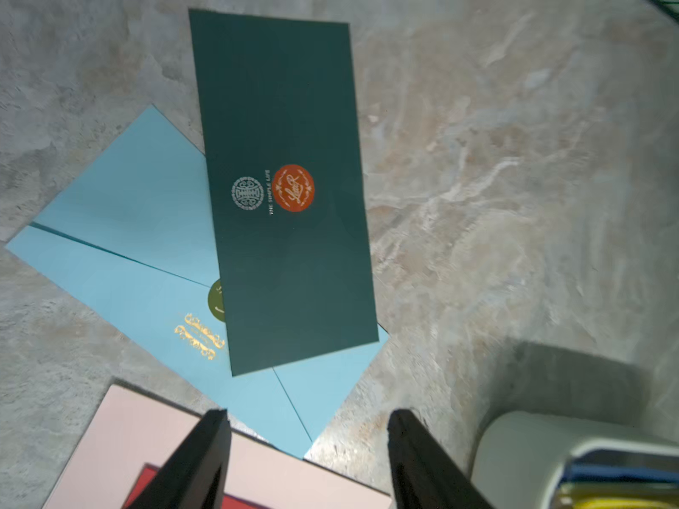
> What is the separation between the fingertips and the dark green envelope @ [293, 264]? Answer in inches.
4.6 in
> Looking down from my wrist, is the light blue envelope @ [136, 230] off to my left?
yes
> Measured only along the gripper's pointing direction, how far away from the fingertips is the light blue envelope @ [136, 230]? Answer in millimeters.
104 mm
